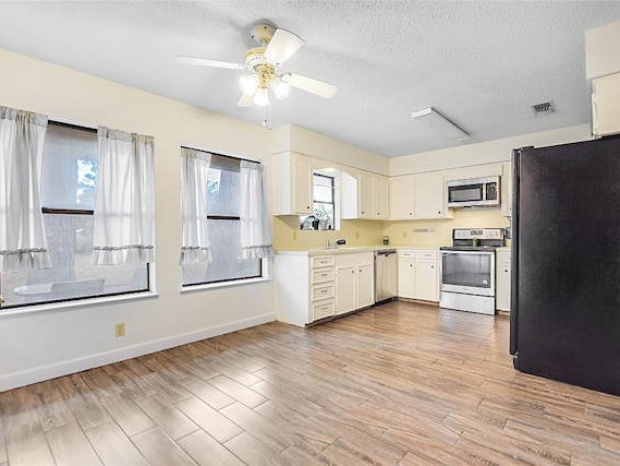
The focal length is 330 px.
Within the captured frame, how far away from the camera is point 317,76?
2902 mm

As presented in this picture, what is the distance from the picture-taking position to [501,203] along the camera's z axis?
482 cm

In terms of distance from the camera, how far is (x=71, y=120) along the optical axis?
287 cm

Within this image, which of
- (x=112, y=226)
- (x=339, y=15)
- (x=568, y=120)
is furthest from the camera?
(x=568, y=120)

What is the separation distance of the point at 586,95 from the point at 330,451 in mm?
3934

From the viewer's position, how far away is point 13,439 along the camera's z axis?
1.93 metres

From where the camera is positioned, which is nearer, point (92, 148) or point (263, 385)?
point (263, 385)

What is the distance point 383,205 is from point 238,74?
3671 mm

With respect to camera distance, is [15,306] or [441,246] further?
[441,246]

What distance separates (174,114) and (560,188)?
3.58 meters

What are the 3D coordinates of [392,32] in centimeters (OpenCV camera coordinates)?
(58, -139, 226)

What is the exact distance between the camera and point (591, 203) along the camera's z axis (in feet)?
7.61

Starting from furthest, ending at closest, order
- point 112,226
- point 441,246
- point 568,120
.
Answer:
point 441,246 → point 568,120 → point 112,226

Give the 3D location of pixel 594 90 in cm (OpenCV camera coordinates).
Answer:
(208, -104, 232)

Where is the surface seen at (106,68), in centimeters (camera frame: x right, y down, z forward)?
(-167, -136, 280)

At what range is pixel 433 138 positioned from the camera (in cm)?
473

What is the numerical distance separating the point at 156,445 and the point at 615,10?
3.78m

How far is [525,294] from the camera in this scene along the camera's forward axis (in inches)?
103

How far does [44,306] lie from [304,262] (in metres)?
2.48

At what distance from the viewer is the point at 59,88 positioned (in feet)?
9.17

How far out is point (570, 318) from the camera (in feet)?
7.85

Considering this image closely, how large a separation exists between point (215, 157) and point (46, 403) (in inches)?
106

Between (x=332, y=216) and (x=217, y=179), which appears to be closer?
(x=217, y=179)
